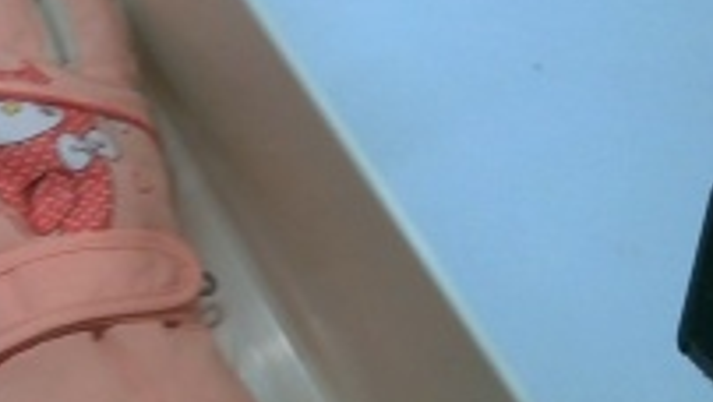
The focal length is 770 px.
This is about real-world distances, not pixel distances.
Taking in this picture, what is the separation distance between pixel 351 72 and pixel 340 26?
0.023 m

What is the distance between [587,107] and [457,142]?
0.057 metres

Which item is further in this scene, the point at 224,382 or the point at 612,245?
the point at 612,245

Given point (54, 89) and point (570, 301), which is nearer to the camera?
point (54, 89)

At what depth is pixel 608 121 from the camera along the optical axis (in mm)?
314

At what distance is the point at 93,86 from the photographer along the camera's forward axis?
20.9cm

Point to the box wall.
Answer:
(330, 283)

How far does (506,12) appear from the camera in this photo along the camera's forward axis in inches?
13.06

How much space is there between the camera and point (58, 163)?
184mm

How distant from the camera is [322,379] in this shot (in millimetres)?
253

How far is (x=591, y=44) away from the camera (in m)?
0.329

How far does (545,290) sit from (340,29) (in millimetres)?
132

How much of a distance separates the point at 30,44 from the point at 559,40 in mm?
211

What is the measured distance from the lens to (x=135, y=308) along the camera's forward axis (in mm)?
173

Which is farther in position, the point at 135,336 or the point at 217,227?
the point at 217,227

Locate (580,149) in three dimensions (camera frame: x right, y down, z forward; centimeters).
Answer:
(8.6, -2.0, 30.7)

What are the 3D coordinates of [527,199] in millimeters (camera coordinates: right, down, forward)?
(63, 0, 295)

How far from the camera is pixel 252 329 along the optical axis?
0.260m
